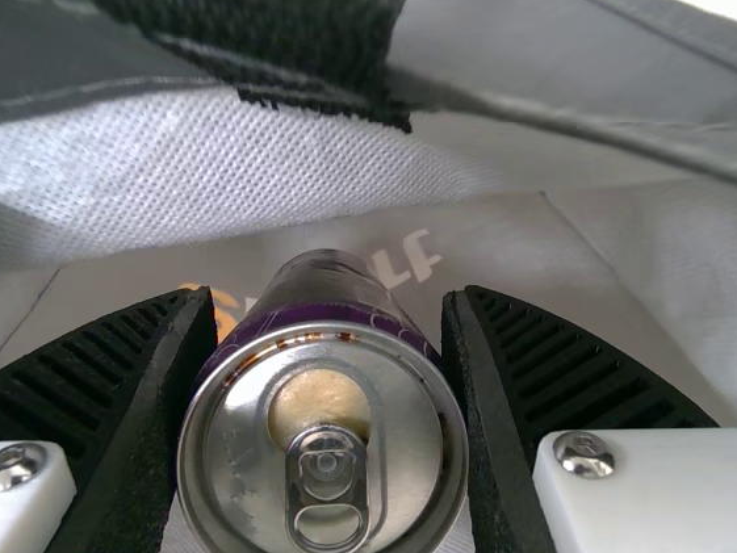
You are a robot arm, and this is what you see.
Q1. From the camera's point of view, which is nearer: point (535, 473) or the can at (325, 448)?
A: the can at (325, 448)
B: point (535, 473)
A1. B: point (535, 473)

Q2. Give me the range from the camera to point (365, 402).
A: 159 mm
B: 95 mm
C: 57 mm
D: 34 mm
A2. B: 95 mm

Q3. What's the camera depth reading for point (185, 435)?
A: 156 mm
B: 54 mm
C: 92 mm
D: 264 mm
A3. C: 92 mm

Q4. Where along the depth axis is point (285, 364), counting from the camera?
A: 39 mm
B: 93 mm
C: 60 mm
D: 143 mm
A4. B: 93 mm

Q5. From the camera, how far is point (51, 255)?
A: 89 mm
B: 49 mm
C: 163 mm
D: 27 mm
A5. A: 89 mm

